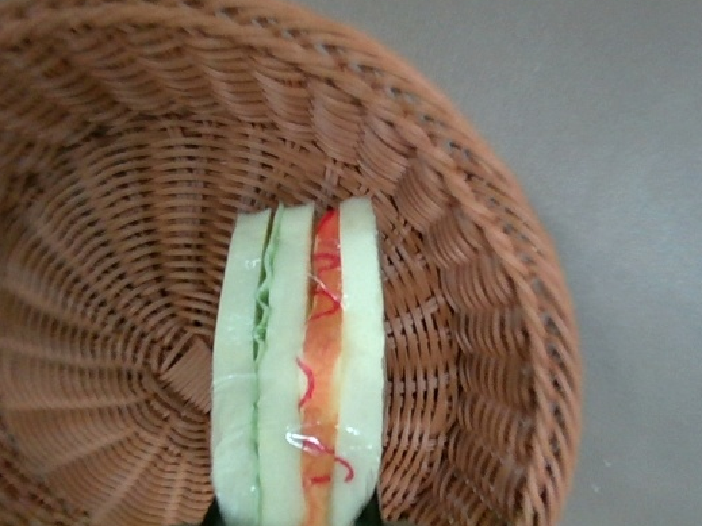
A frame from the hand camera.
**Question:** Between point (37, 261) and point (413, 83), which is further from where the shot was taken?
Options: point (37, 261) | point (413, 83)
**Answer:** point (37, 261)

**Question:** Which of point (49, 84) or the basket at (95, 229) is the shorter distance from the camera?
Options: the basket at (95, 229) | point (49, 84)
**Answer:** point (49, 84)

**Question:** Distance of point (27, 141) from the lens?
Options: 0.290 m | 0.105 m | 0.147 m | 0.207 m
**Answer:** 0.207 m

**Question:** Identify the one closer to the camera: point (95, 252) or point (379, 381).
Options: point (379, 381) | point (95, 252)
**Answer:** point (379, 381)

**Question:** What's the straight distance from point (379, 381) over to the basket at (95, 229)?
Options: 0.146 m | 0.658 m | 0.310 m | 0.069 m
**Answer:** 0.146 m

**Question:** Under 0.3 m from the camera, point (139, 222)?
Options: Yes | No
**Answer:** Yes

